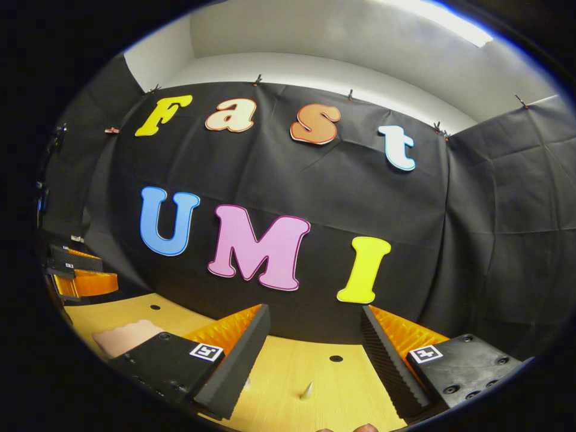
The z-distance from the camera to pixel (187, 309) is 76 cm.
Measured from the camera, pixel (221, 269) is 68 cm away.
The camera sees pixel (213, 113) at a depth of 73 cm.
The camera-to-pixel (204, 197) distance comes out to 70 cm.
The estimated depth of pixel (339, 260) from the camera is 66 cm.
